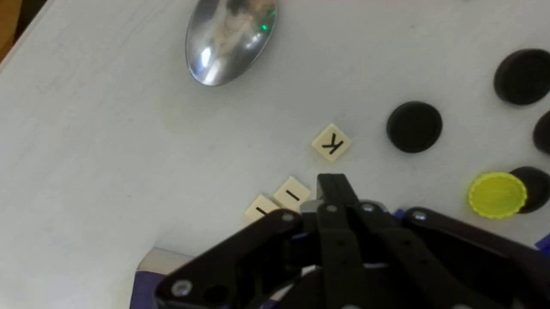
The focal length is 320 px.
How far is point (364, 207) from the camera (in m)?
0.129
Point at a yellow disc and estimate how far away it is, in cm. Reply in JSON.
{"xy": [497, 195], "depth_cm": 20.3}
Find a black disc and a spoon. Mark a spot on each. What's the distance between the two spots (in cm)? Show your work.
Black disc: at (414, 127), depth ≈ 19.0 cm
Spoon: at (230, 43), depth ≈ 15.8 cm
Difference in the image plane ≈ 11.4 cm
Depth difference = 19.0 − 15.8 = 3.2 cm
Total distance = √(difference in the image plane² + depth difference²) = √(11.4² + 3.2²) = 11.8 cm
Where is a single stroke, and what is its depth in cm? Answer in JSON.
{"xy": [291, 194], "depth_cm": 20.9}
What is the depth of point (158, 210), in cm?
21.6
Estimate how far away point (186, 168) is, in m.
0.205
